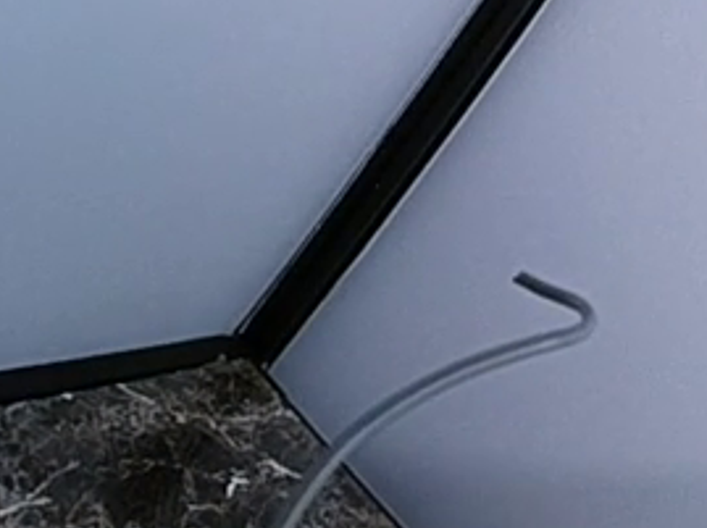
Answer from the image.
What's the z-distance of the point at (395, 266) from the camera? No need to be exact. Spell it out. Seven hundred three millimetres.
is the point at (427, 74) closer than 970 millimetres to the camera Yes.
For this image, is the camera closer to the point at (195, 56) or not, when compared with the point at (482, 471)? Yes.
